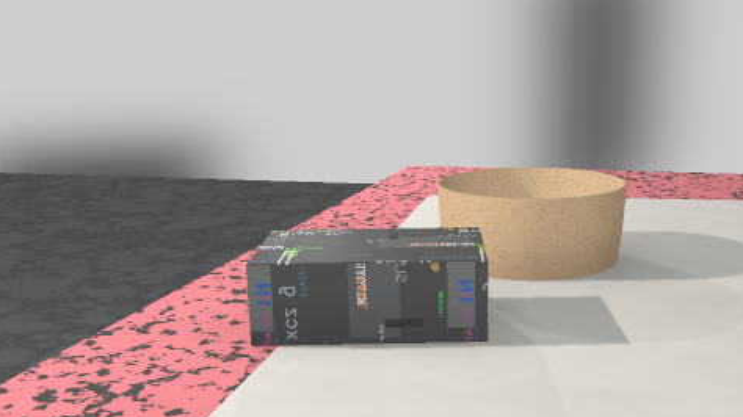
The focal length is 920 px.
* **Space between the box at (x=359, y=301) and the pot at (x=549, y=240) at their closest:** 4.5cm
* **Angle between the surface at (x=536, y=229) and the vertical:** 4 deg
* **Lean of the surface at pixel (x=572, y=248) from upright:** 6 deg
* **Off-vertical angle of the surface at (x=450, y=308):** 0 deg
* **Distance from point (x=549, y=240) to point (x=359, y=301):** 17.9cm
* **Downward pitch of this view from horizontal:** 11 deg
